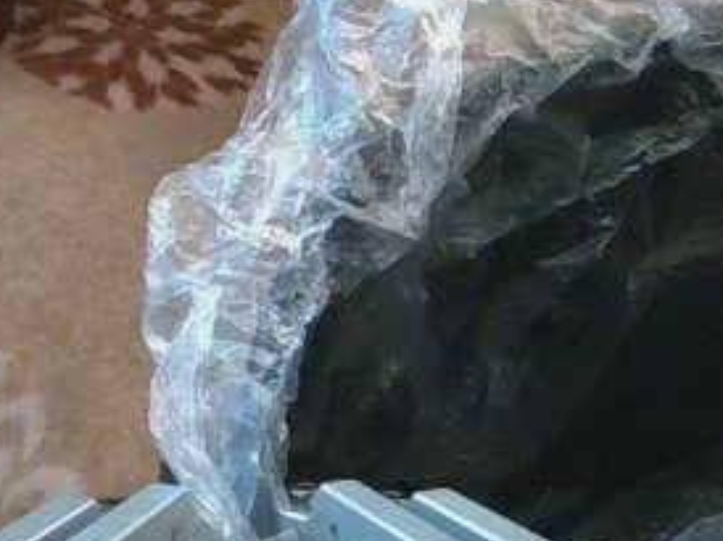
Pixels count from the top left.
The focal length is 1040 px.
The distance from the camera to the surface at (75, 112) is 0.778 meters.
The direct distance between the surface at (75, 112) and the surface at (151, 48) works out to 0.108 meters.
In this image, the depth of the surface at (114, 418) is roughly 0.602 meters.
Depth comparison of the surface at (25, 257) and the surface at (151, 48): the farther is the surface at (151, 48).
